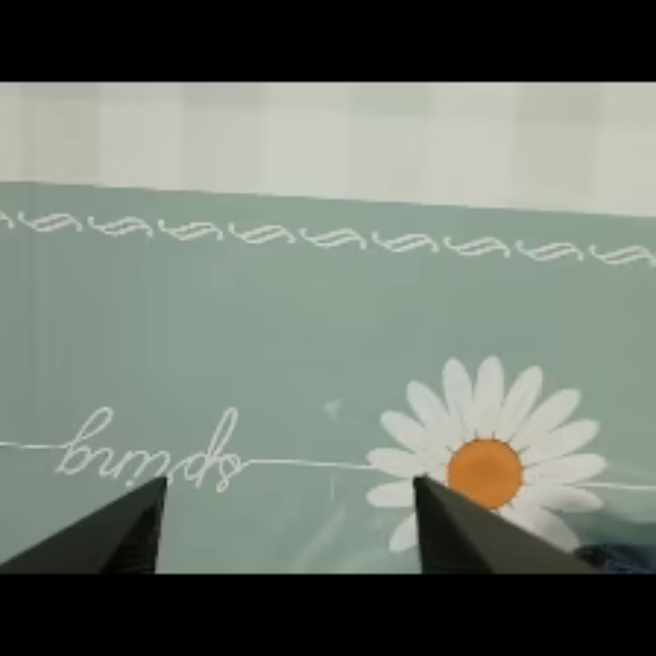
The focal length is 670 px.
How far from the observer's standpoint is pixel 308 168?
0.326 m

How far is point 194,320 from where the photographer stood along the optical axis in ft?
1.104

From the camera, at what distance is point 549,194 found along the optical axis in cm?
32.7

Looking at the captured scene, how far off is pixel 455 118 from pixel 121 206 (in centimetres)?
16.7

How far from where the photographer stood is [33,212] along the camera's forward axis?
330mm

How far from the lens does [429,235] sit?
0.330m

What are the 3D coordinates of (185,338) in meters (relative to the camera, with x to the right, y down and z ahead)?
(-0.050, -0.014, 0.338)

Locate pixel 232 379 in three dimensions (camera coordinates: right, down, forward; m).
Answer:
(-0.026, 0.007, 0.340)

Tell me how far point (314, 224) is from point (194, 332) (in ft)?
0.264

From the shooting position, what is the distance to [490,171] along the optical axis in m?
0.326

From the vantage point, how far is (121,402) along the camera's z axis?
1.122 feet

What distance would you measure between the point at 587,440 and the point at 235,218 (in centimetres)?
20.9

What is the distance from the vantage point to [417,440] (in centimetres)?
34.2

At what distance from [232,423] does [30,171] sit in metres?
0.158

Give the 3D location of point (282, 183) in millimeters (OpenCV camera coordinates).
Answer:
(-1, -89, 327)

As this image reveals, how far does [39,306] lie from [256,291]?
10.9 centimetres

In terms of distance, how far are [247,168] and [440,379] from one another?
0.142 metres

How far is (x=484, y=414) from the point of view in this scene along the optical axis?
0.340 m
